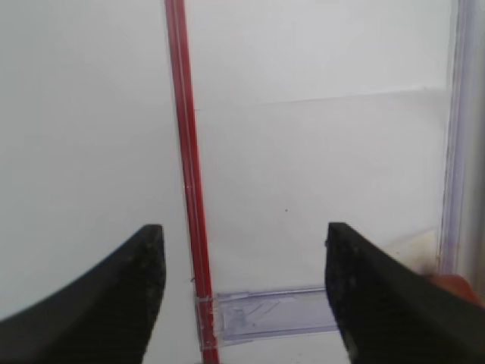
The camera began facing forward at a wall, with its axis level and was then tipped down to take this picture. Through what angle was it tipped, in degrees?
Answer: 72
